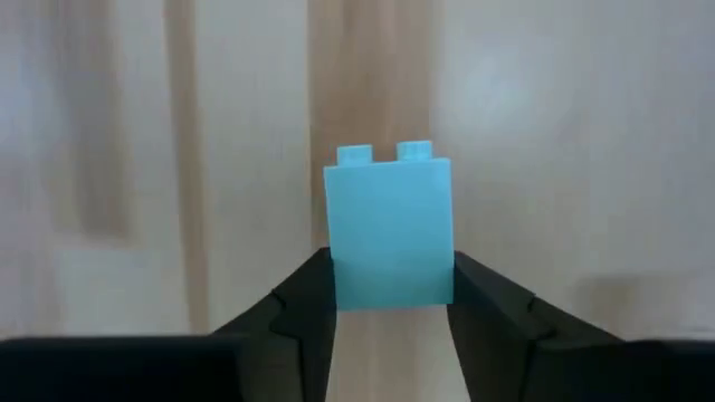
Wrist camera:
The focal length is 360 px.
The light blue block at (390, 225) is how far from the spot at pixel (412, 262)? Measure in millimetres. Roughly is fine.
11mm
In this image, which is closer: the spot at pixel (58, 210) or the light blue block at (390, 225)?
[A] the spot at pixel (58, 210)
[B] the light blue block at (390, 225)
[B]
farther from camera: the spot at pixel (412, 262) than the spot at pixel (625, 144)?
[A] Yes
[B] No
[B]
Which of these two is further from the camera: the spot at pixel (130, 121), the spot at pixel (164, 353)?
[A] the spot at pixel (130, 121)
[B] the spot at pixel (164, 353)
[A]
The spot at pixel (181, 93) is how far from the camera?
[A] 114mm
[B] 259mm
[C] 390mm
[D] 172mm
[A]
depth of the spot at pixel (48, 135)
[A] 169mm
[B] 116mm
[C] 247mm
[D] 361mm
[B]
